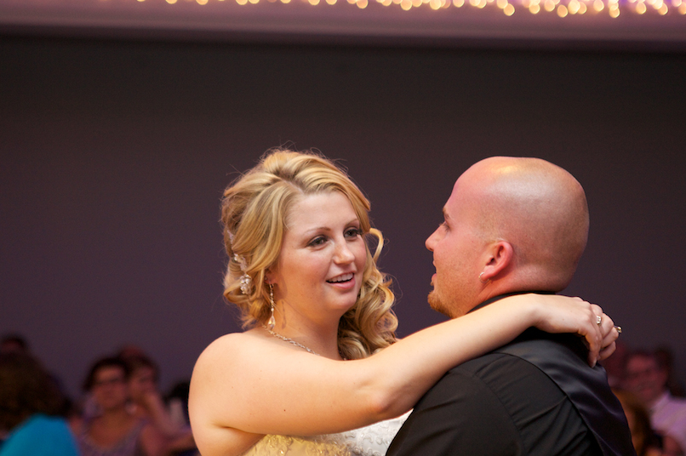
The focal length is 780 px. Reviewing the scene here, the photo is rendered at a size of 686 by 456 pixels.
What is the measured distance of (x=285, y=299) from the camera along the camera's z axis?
78.8 inches

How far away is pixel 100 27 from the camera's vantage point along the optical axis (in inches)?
222

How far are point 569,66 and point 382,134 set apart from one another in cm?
174

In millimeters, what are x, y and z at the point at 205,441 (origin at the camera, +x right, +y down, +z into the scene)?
(-329, 509, 1843)

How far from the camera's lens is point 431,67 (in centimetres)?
675

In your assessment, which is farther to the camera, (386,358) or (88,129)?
(88,129)

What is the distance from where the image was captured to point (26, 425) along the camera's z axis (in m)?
3.13

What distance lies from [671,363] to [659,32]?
102 inches

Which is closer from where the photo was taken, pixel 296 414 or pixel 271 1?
pixel 296 414

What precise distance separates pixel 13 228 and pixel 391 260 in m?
3.22

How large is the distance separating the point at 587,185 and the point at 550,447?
587 cm

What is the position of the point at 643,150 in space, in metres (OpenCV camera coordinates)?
(2.64, -0.68, 6.90)

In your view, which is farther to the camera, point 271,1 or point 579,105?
point 579,105

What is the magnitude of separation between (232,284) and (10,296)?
198 inches

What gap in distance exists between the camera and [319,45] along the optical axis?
6615 mm

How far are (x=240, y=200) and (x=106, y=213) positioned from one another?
483cm

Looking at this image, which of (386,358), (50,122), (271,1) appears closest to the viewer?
(386,358)

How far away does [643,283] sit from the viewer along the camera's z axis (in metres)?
6.88

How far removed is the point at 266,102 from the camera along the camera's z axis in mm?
6644

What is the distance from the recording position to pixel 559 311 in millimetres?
1381

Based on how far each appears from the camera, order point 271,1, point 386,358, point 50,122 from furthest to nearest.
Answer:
point 50,122
point 271,1
point 386,358

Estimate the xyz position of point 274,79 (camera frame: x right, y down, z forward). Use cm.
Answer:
(-59, -127, 664)

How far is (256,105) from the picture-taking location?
6.64m
